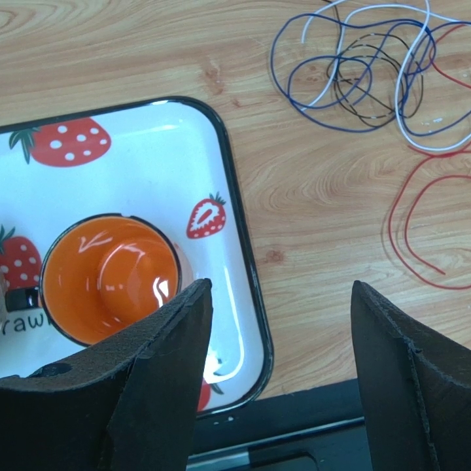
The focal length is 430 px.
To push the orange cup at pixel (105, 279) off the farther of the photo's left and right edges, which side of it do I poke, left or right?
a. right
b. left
b
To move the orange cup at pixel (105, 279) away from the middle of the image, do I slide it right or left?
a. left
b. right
a
